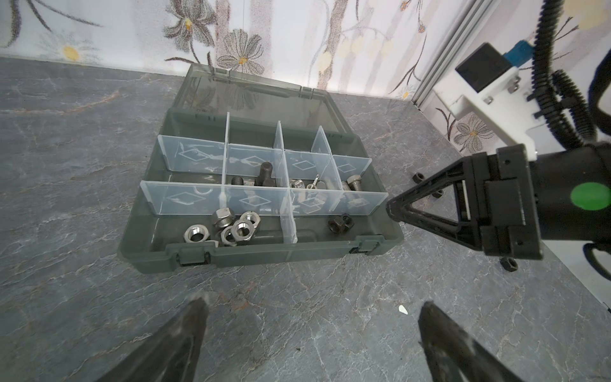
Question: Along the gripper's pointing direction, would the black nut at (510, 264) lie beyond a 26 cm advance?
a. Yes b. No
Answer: b

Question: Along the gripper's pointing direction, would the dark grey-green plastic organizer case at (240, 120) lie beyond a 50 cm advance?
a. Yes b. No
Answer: b

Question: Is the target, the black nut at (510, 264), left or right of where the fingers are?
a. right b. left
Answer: a

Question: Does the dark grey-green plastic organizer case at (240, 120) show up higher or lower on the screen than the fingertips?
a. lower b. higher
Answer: b

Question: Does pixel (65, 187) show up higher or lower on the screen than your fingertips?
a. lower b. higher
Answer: b

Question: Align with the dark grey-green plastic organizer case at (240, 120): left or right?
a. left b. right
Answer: a

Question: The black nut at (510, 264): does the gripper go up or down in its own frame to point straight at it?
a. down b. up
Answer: a

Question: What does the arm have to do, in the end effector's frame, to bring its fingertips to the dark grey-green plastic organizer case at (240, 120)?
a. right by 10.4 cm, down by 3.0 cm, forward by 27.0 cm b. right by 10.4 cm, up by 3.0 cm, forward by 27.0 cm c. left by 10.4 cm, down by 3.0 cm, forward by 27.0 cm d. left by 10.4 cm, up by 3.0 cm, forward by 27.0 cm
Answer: d

